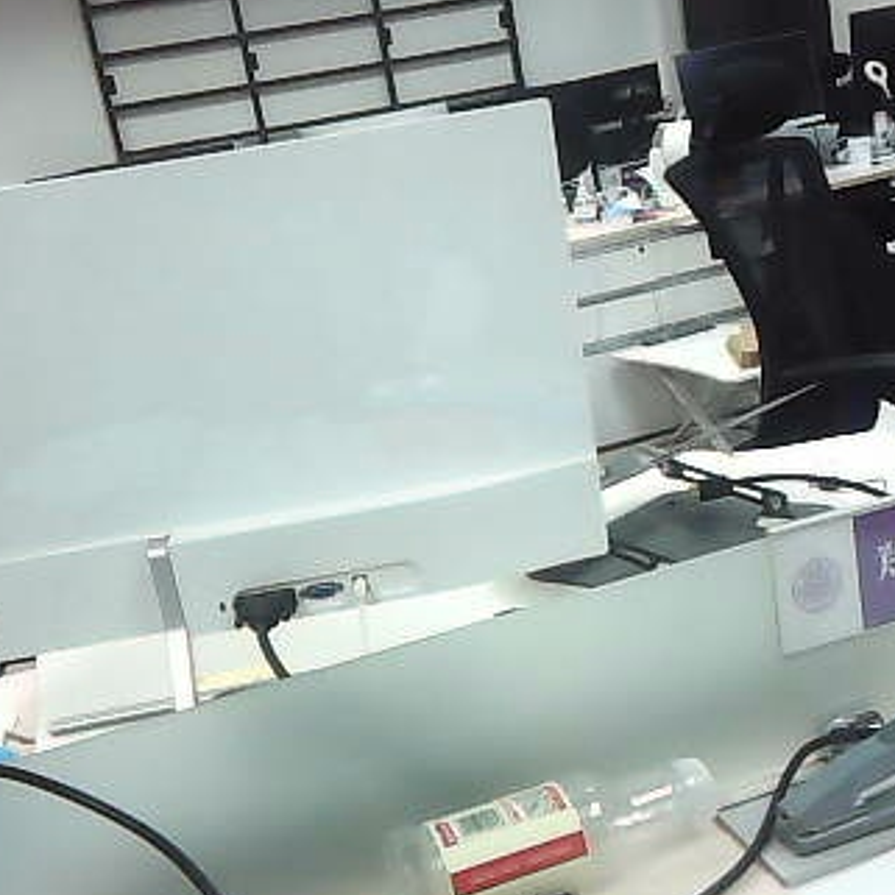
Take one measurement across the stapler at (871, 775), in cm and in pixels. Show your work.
Actual size: about 5.2 cm
Endpoints: (860, 742), (890, 826)
Size in the image = sqrt((890 - 860)^2 + (826 - 742)^2) = 89 px
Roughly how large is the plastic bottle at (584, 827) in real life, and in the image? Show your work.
Actual size: about 20.2 cm
Endpoints: (397, 891), (711, 784)
Size in the image = sqrt((711 - 397)^2 + (891 - 784)^2) = 332 px
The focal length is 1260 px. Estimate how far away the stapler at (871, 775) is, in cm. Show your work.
Depth = focal length * actual size / size in the image = 1260 * 5.2 / 89 = 73.6 cm
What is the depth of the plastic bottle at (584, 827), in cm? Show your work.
Depth = focal length * actual size / size in the image = 1260 * 20.2 / 332 = 76.7 cm
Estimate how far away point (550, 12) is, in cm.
676.4
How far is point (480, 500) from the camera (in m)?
0.880
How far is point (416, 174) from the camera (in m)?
0.828
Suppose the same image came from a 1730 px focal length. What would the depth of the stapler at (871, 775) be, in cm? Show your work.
Depth = focal length * actual size / size in the image = 1730 * 5.2 / 89 = 101.1 cm
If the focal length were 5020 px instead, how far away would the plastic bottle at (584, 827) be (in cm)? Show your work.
Depth = focal length * actual size / size in the image = 5020 * 20.2 / 332 = 305.4 cm
